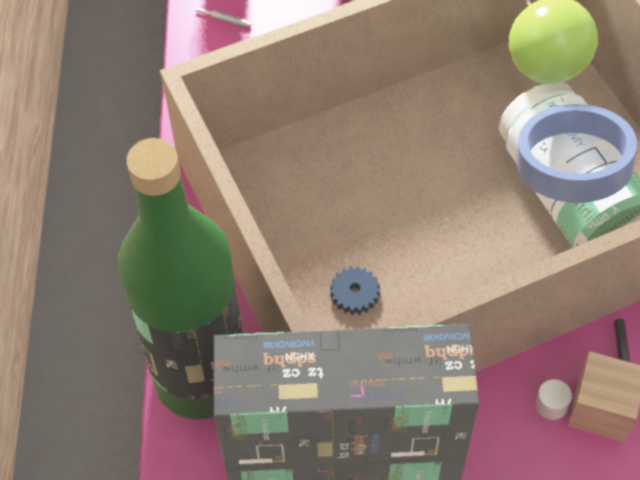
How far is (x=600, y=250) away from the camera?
906 millimetres

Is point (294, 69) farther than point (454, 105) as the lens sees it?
No

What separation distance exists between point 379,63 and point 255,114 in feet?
0.397

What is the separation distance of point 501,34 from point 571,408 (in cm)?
37.0

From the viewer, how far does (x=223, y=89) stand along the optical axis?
1034 mm

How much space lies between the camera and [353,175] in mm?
1085

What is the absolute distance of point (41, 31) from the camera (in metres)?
2.167

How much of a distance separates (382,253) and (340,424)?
0.286 meters

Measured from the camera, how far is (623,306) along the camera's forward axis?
1014mm

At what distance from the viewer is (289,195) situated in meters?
1.075

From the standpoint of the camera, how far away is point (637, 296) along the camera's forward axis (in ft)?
3.313

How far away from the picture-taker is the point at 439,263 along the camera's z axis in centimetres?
103.7

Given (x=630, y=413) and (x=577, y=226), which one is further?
(x=577, y=226)

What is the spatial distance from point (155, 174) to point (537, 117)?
0.382 meters

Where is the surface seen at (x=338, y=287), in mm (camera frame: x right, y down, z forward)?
(15, 39, 1016)

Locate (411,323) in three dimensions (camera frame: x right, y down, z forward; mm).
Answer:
(65, 59, 876)

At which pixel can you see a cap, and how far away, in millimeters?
(553, 399), 953 millimeters

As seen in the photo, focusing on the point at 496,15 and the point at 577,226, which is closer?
the point at 577,226

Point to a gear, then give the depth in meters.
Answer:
[351, 298], 1.010 meters
